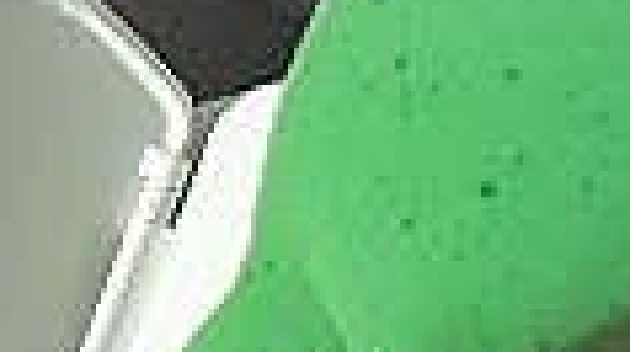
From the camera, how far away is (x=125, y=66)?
0.856 ft

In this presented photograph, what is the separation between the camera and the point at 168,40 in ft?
1.91

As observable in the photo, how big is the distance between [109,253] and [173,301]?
51 millimetres

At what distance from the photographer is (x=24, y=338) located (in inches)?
10.71

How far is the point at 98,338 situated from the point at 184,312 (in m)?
0.06

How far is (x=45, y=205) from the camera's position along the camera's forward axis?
26.1 cm

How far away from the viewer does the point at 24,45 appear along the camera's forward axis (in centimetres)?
23.7

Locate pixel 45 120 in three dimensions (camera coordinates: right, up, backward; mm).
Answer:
(-145, 30, -251)

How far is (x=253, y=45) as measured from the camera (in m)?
0.63

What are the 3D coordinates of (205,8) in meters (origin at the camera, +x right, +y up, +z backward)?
(-0.139, 0.214, -0.591)

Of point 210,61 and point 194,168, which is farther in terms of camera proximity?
point 210,61

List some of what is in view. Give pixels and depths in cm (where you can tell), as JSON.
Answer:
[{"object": "sponge", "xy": [525, 146]}, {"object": "lid", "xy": [2, 162], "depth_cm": 24.8}]

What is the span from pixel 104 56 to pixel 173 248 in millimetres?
116

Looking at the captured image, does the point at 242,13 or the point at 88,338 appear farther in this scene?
the point at 242,13

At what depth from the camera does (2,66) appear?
0.24 meters

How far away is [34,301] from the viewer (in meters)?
0.27

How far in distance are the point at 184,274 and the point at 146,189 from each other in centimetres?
5.6
